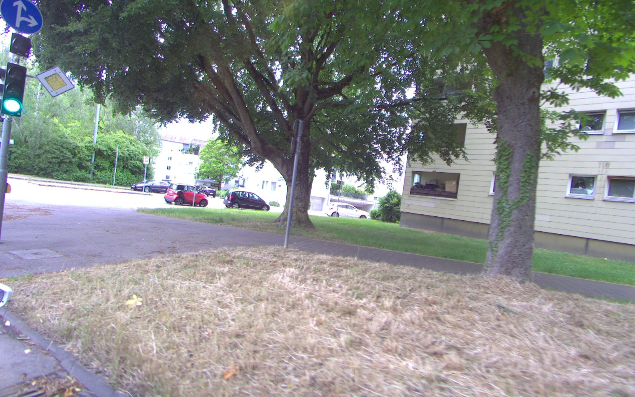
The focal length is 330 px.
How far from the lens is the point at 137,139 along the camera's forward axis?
140 feet

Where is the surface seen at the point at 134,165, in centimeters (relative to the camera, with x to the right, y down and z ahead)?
(-2118, -464, 3748)

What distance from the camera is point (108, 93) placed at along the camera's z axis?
14.5 meters

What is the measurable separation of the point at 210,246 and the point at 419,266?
4.86 meters

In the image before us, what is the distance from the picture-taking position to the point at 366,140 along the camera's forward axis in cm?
1368

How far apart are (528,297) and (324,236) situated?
22.9 feet

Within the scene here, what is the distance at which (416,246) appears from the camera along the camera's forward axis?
36.4 feet

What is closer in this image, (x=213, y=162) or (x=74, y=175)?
(x=74, y=175)

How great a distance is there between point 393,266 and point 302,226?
595 centimetres

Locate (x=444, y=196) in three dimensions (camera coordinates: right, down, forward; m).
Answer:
(6.94, -0.57, 18.14)

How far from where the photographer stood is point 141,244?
23.2 ft

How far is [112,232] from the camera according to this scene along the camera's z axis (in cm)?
835

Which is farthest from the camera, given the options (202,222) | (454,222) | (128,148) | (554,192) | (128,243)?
(128,148)

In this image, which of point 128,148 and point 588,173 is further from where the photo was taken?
point 128,148

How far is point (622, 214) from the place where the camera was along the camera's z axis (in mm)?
12961

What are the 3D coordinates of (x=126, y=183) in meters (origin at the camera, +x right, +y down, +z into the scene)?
(-21.83, -2.59, 37.06)

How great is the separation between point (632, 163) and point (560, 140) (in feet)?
39.4

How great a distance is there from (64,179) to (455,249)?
35.8m

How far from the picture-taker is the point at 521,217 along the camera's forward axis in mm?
4938

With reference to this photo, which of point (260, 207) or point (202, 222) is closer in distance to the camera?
point (202, 222)

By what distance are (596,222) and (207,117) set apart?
1721cm

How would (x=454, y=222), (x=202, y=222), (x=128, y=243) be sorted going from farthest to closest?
(x=454, y=222) > (x=202, y=222) > (x=128, y=243)

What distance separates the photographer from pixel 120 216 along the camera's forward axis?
11635 millimetres
